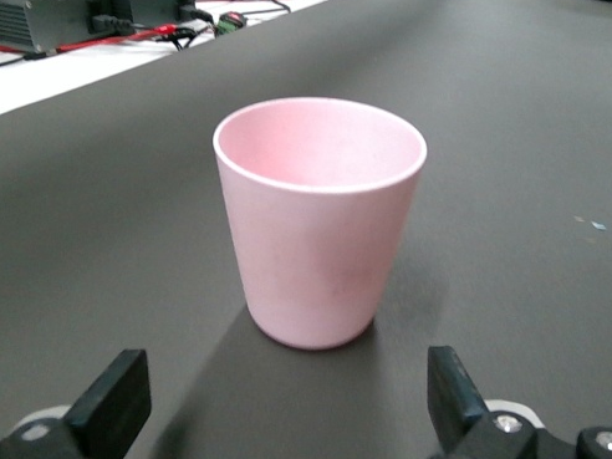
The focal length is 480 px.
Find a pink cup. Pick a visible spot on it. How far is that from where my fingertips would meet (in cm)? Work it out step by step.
Where the fingertips would meet: pixel (290, 380), depth ≈ 16.4 cm
Pink cup: pixel (319, 171), depth ≈ 21.1 cm
Ahead = object depth − fingertip depth = 21.1 − 16.4 = 4.7 cm
Right of the fingertips ≈ 0.9 cm
Down from the fingertips ≈ -7.4 cm
Straight-line distance = √(ahead² + right² + down²) = √(4.7² + 0.9² + (-7.4)²) = 8.8 cm
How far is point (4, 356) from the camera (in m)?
0.18
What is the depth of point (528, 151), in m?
0.36
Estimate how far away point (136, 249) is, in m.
0.24
